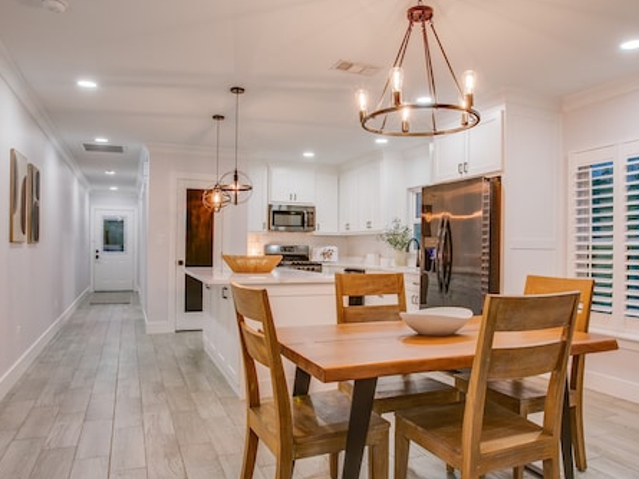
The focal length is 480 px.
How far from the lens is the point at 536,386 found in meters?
2.36

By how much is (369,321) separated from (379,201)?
397 centimetres

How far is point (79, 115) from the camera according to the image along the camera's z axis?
16.3 feet

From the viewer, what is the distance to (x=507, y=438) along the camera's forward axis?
1668mm

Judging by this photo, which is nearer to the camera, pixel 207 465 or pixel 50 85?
pixel 207 465

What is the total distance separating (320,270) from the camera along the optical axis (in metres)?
7.45

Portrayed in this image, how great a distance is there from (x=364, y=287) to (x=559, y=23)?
6.29 ft

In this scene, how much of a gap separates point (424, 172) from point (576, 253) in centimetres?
232

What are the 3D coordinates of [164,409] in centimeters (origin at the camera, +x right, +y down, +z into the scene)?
(-107, 118, 333)

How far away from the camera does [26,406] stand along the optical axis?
337 cm

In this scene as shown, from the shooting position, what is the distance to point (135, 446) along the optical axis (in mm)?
2706

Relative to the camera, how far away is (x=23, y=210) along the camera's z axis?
4.20 meters

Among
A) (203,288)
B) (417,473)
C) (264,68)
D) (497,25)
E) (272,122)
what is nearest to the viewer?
(417,473)

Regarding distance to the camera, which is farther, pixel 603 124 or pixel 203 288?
pixel 203 288

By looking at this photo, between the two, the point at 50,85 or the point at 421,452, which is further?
the point at 50,85

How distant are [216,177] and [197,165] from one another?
278mm

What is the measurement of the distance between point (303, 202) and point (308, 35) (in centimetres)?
440

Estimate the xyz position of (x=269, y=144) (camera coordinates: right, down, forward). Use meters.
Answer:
(-0.63, -1.20, 6.20)

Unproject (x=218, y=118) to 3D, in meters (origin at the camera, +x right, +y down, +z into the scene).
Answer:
(-1.01, -1.22, 4.99)

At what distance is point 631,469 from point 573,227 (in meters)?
2.20

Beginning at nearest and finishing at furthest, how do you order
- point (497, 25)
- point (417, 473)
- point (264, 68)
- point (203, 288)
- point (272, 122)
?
point (417, 473)
point (497, 25)
point (264, 68)
point (272, 122)
point (203, 288)

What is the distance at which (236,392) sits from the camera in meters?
3.67

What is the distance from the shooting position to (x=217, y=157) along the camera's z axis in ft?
21.7
